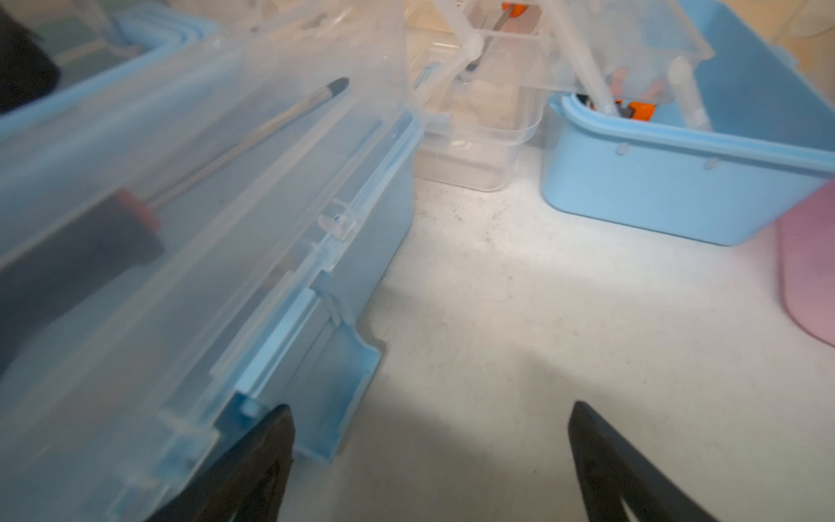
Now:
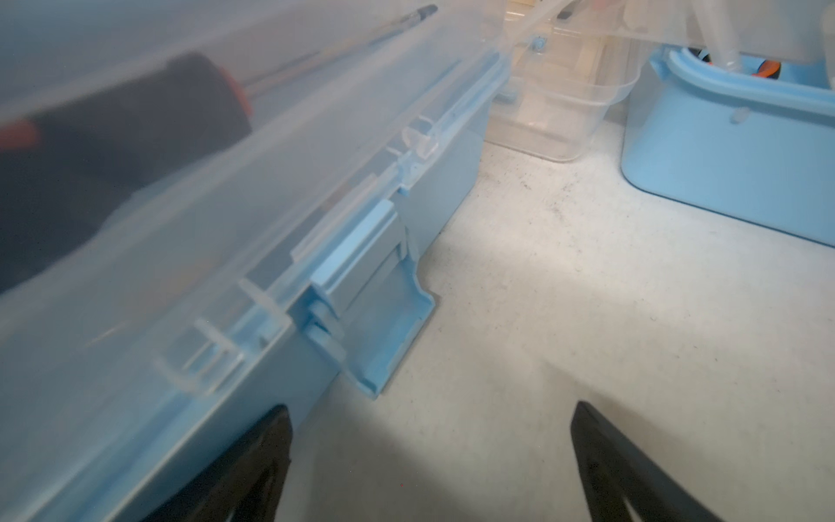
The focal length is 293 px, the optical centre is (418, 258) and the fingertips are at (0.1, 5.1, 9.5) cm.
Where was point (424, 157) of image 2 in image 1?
[343, 237]
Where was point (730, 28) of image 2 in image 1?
[602, 81]
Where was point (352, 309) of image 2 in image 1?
[288, 392]
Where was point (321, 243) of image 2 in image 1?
[242, 352]
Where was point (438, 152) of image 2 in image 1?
[358, 226]
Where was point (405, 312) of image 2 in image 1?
[352, 369]
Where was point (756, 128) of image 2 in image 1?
[637, 158]
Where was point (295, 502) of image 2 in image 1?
out of view
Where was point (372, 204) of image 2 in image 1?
[292, 298]
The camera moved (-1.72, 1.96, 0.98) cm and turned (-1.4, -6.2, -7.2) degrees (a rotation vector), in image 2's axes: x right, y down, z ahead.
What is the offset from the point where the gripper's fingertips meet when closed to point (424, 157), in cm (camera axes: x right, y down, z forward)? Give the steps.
Match in image 1: (343, 237)
Lens distortion: small, but non-square pixels can throw off triangulation
Estimated depth ≈ 10.1 cm
Right of the camera ≈ 0.2 cm
Down from the camera ≈ -3.2 cm
From the fingertips = (right, down, depth) - fingertips = (0.2, -3.2, 10.1) - (0.1, 5.1, 9.5) = (0.1, -8.3, 0.6) cm
Between the fingers? no
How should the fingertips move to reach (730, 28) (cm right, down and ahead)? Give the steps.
Match in image 1: (602, 81)
Lens distortion: small
Without the rotation = (602, 81) rotated by (1.4, 6.2, 7.2) degrees = (677, 85)
Disparity in y = 85 - 28 = 57 px
Pixels from centre = 85 - 258 = -173 px
Depth = (focal length · move down - pixels from centre · move ahead) / disparity = (293 · 1.96 - (-173) · 0.98) / 57 = (574.28 - (-169.54)) / 57 = 743.82 / 57 = 13.0 cm
Right of the camera ≈ 13.9 cm
Down from the camera ≈ -9.5 cm
From the fingertips = (right, down, depth) - fingertips = (13.9, -9.5, 13.0) - (0.1, 5.1, 9.5) = (13.8, -14.6, 3.5) cm
Between the fingers? no
